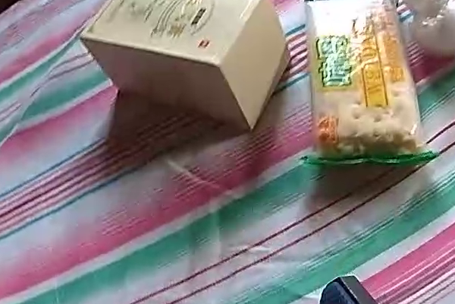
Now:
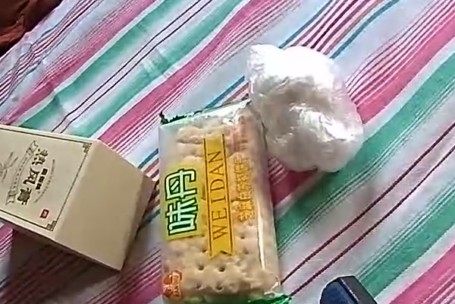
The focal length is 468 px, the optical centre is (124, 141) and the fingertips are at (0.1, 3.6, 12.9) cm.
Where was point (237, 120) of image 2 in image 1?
[382, 8]
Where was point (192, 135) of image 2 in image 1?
[341, 11]
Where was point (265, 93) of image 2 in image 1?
out of view
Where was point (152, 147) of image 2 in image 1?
[295, 24]
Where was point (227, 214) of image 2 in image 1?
[381, 75]
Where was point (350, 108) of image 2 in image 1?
out of view
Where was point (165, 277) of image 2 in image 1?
[321, 122]
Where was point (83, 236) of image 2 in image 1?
[237, 76]
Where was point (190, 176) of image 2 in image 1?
[342, 42]
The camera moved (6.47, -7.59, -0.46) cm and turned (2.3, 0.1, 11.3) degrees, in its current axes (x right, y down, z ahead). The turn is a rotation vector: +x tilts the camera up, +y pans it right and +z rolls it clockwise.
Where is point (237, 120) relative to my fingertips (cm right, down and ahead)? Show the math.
In image 1: (382, 8)
Lens distortion: too large to triangulate
Depth by eye: about 21.8 cm
Right of the camera = (x - centre x) * depth / focal length = (237 - 124) * 21.8 / 468 = 5.3 cm
Down from the camera = (y - centre y) * depth / focal length = (120 - 141) * 21.8 / 468 = -1.0 cm
Offset = (right, down, depth) - fingertips = (5.3, -1.0, 21.8) - (0.1, 3.6, 12.9) = (5.2, -4.6, 8.9) cm
Between the fingers? no
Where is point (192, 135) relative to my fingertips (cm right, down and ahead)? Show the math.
In image 1: (341, 11)
Lens distortion: too large to triangulate
Depth by eye: about 22.7 cm
Right of the camera = (x - centre x) * depth / focal length = (192 - 124) * 22.7 / 468 = 3.3 cm
Down from the camera = (y - centre y) * depth / focal length = (135 - 141) * 22.7 / 468 = -0.3 cm
Offset = (right, down, depth) - fingertips = (3.3, -0.3, 22.7) - (0.1, 3.6, 12.9) = (3.2, -3.9, 9.8) cm
Between the fingers? no
